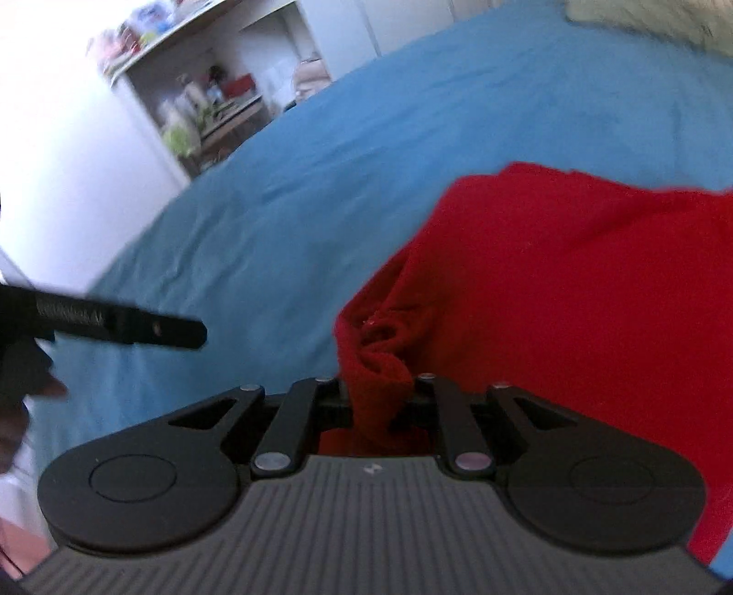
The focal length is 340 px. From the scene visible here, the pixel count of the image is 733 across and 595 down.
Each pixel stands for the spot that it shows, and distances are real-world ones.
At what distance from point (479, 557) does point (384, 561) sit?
0.014m

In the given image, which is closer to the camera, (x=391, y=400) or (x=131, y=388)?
(x=391, y=400)

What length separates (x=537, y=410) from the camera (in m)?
0.078

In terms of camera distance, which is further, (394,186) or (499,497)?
(394,186)

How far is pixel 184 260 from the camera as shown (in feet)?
1.111

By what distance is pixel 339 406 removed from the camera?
3.79 inches

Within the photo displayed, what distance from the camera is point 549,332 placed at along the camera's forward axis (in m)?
0.143

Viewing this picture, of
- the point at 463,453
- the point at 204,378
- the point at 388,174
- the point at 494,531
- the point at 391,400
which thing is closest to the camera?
the point at 494,531

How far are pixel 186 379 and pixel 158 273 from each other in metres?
0.173

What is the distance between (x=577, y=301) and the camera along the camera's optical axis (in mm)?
147

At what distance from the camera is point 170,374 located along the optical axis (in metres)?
0.243

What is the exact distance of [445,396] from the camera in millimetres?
90

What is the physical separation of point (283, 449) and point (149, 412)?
0.778 feet

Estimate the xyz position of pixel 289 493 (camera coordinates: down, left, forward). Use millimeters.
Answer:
(34, 14, 51)

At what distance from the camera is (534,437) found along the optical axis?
0.064 meters

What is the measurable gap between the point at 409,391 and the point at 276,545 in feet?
0.227

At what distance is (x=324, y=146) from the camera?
1.349ft

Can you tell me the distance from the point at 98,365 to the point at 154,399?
0.431 feet

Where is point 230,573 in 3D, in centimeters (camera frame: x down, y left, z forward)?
(3.8, 1.9, 3.2)

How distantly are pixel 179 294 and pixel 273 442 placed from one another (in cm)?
29.5

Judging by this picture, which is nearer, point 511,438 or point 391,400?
point 511,438

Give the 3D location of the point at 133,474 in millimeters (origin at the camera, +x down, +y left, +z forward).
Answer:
(34, 45, 46)

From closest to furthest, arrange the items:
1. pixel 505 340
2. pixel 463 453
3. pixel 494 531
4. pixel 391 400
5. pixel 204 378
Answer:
pixel 494 531 < pixel 463 453 < pixel 391 400 < pixel 505 340 < pixel 204 378
